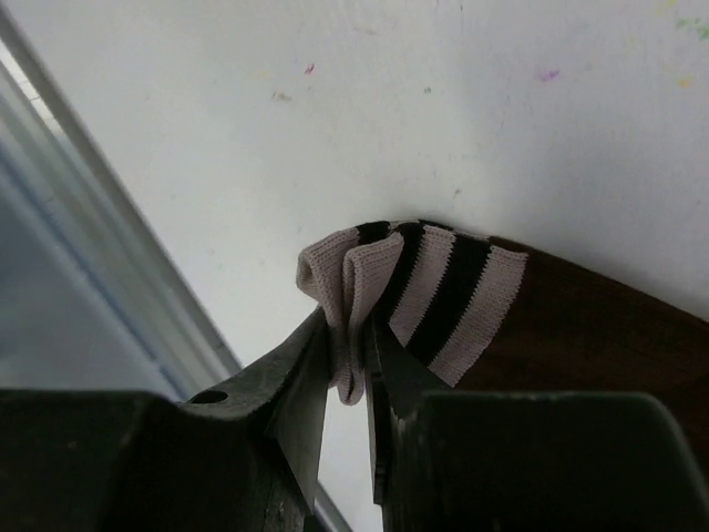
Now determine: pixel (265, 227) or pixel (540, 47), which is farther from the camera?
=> pixel (265, 227)
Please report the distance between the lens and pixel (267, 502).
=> 2.6 in
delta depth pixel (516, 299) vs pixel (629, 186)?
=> 1.0 in
